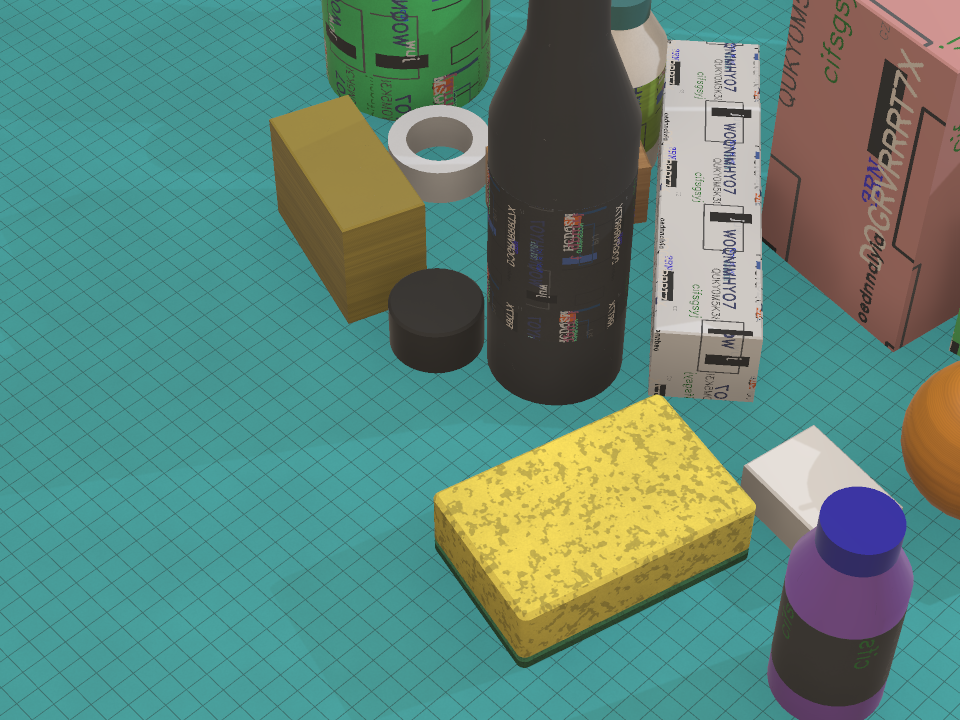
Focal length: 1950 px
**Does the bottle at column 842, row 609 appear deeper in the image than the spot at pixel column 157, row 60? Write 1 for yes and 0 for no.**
0

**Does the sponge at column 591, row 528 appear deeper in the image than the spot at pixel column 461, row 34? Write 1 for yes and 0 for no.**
0

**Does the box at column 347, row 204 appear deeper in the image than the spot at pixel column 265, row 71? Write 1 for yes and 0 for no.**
0

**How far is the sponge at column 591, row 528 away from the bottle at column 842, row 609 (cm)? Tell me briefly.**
approx 11.3 cm

